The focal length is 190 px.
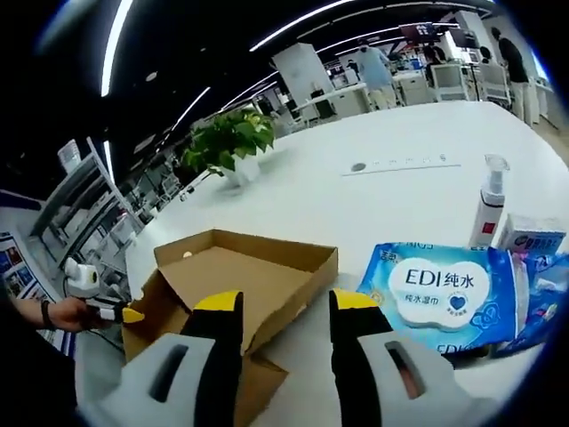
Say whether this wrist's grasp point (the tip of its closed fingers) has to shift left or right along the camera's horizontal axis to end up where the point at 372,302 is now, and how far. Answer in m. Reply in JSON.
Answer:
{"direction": "right", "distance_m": 0.034}

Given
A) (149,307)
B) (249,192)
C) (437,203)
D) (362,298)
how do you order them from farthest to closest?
(249,192), (149,307), (437,203), (362,298)

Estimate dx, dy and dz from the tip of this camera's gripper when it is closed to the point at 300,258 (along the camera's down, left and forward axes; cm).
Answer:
(0.8, -0.9, 11.1)

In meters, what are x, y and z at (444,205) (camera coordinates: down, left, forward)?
(-0.008, -0.249, 0.215)

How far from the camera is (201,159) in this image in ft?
2.022

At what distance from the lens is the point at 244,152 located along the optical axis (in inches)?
23.84

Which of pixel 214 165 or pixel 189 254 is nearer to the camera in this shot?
pixel 189 254

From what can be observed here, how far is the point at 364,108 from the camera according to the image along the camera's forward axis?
8.637 feet

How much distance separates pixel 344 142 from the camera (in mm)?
590

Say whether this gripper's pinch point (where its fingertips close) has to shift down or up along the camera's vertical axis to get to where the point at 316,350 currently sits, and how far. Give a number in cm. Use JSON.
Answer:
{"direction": "down", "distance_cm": 9.9}

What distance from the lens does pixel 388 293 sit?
0.143 m

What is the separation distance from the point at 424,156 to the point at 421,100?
2543 mm

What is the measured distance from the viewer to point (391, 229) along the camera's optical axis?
9.55 inches

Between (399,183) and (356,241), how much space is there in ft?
0.507

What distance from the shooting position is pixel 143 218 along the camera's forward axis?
4136 mm

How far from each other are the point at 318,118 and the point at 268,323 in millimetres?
4779

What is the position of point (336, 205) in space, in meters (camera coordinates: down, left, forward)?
(-0.008, -0.098, 0.351)

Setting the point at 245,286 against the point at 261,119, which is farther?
the point at 261,119

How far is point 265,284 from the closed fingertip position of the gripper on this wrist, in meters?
0.117

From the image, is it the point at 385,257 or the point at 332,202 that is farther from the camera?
the point at 332,202

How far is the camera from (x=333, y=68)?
4450 mm

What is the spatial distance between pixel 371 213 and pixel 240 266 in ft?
0.759

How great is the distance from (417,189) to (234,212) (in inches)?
19.09

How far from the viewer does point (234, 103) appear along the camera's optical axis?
5.272 meters

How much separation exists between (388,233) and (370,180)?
0.512 feet

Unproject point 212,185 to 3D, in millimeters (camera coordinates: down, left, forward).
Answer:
(-140, 413, 1007)

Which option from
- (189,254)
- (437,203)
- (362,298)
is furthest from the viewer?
(189,254)
